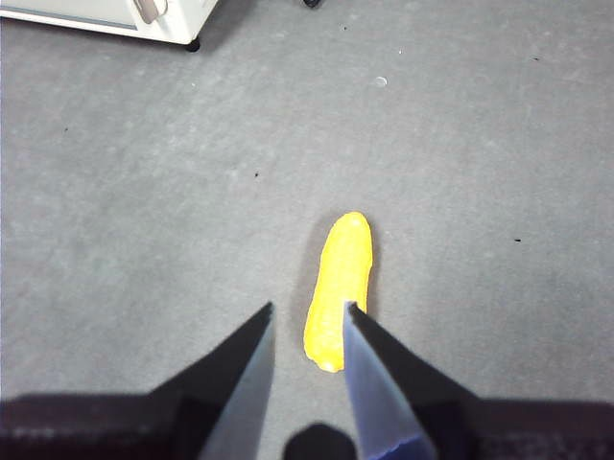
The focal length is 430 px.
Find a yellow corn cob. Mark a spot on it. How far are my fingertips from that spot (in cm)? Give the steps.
Where the fingertips would meet: at (314, 311), depth ≈ 13.4 cm
Yellow corn cob: at (346, 259), depth ≈ 33.6 cm
Forward = object depth - fingertip depth = 33.6 - 13.4 = 20.2 cm
Right of the fingertips ≈ 2.5 cm
Down from the fingertips ≈ -0.2 cm
Distance = sqrt(forward^2 + right^2 + down^2) = sqrt(20.2^2 + 2.5^2 + (-0.2)^2) = 20.4 cm
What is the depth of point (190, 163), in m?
0.433
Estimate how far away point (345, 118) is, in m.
0.458
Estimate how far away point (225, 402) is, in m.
0.076
